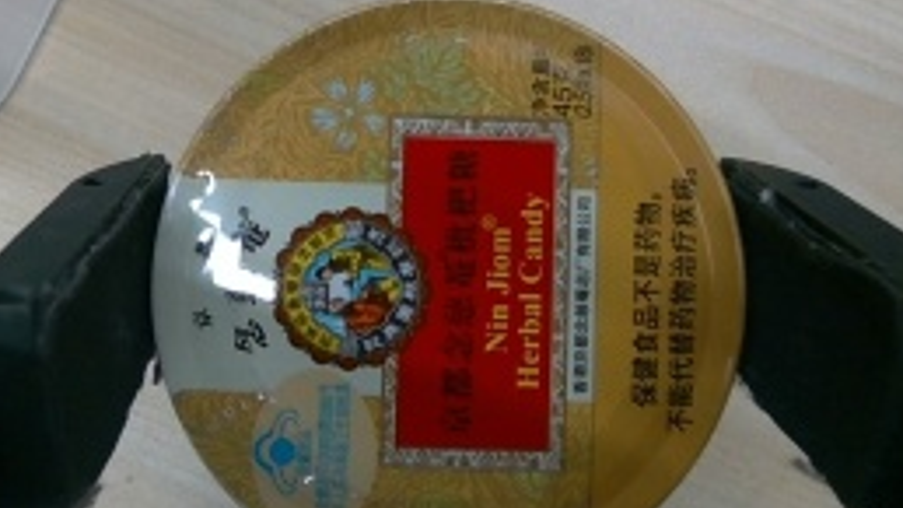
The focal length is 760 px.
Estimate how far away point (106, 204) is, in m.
0.080
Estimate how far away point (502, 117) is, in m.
0.078
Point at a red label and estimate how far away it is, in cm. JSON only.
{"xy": [474, 387], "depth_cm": 7.5}
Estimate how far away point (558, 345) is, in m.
0.076
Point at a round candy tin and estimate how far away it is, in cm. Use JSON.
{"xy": [449, 310], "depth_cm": 7.6}
